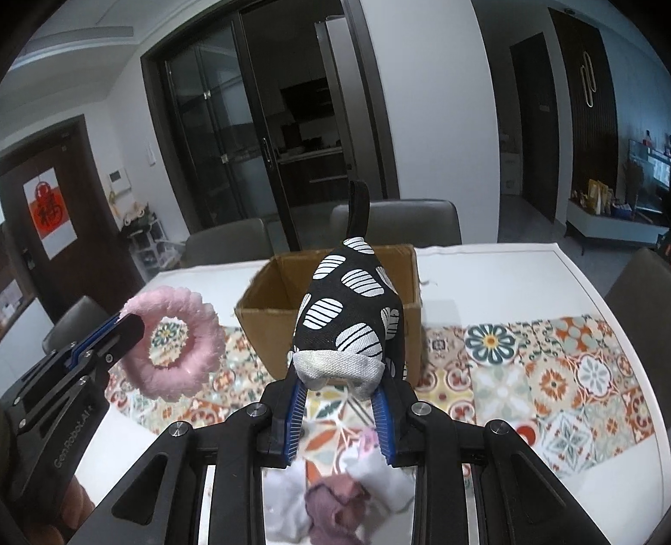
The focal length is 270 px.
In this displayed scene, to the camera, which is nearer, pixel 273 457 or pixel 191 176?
pixel 273 457

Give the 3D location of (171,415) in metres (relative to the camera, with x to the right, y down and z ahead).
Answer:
(-0.293, 0.247, 0.352)

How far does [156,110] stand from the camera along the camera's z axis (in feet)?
4.294

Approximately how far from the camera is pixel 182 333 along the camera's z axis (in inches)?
21.97

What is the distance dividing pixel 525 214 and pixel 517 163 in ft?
2.776

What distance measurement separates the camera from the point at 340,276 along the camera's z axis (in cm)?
11.7

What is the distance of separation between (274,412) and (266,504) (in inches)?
11.09

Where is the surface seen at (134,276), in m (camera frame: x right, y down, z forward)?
(-1.709, 0.002, 1.781)

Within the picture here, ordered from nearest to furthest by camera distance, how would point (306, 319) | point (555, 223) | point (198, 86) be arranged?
point (306, 319) < point (198, 86) < point (555, 223)

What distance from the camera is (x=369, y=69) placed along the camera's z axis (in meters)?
1.040

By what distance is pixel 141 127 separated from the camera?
4.524 feet

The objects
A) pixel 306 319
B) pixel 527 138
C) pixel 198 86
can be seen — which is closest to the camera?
pixel 306 319

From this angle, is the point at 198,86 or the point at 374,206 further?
the point at 198,86

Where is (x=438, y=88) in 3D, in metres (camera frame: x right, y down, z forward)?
(0.507, -0.929, 1.017)

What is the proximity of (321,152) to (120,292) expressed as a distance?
107.97 inches

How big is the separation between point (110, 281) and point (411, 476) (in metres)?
2.323

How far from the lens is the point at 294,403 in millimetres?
82

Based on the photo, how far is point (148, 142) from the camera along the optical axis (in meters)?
1.447

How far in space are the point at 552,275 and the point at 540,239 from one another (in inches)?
79.41

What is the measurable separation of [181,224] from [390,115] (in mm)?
1664

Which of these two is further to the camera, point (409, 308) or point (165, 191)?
point (165, 191)

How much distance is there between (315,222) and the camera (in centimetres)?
299.7

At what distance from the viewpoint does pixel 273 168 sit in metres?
1.535
